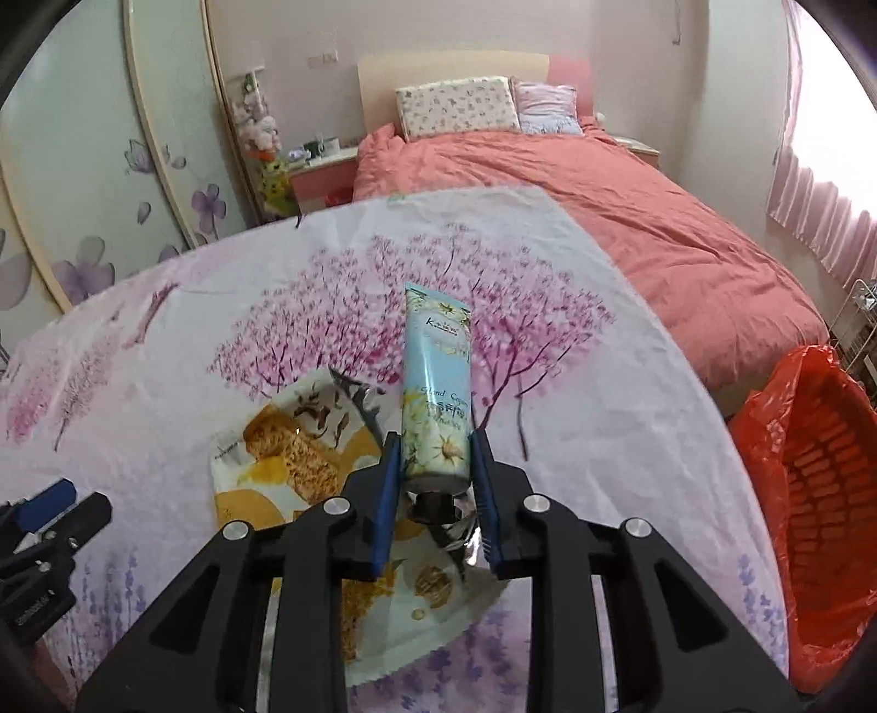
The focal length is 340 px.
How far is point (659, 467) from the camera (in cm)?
12.5
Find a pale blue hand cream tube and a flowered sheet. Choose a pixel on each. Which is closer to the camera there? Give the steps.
Pale blue hand cream tube: pixel (437, 422), depth ≈ 11.0 cm
Flowered sheet: pixel (528, 263), depth ≈ 23.9 cm
Compare the depths: 11.0 < 23.9
Closer to the camera: pale blue hand cream tube
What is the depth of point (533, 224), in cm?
28.1
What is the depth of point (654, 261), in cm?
68.2
